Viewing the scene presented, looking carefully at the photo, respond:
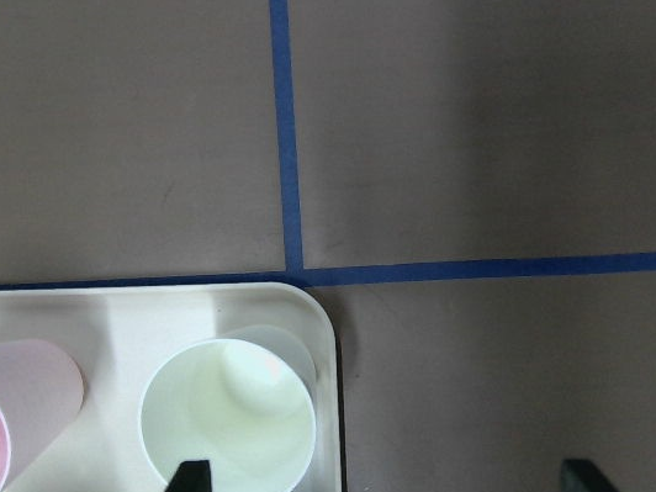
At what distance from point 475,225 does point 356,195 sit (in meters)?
0.06

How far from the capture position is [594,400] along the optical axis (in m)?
0.30

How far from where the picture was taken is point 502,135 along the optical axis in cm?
29.3

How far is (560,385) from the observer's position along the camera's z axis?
30.0cm

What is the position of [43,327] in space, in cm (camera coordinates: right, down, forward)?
(-15.6, 4.5, 31.8)

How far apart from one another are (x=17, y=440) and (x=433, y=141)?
24.4 centimetres

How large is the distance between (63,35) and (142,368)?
0.18 m

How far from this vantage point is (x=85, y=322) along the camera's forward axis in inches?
12.46

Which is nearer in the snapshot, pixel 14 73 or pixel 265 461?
pixel 265 461

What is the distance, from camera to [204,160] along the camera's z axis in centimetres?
30.7

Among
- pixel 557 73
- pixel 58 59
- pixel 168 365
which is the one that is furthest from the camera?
pixel 58 59

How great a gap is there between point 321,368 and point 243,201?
9.9 cm

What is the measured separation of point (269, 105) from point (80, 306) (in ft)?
0.49

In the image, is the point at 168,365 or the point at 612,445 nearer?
the point at 168,365

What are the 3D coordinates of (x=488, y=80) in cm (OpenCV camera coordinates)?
(8.2, -8.5, 29.2)

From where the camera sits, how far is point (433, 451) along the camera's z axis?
0.31 metres

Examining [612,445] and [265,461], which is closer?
[265,461]

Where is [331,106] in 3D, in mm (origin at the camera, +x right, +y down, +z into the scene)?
(2, -72, 299)

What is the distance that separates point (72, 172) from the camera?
31.4 centimetres

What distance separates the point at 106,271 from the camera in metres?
0.32

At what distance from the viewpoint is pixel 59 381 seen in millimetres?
299

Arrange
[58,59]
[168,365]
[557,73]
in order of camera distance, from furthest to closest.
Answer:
[58,59]
[557,73]
[168,365]

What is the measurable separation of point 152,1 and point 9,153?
0.369 feet
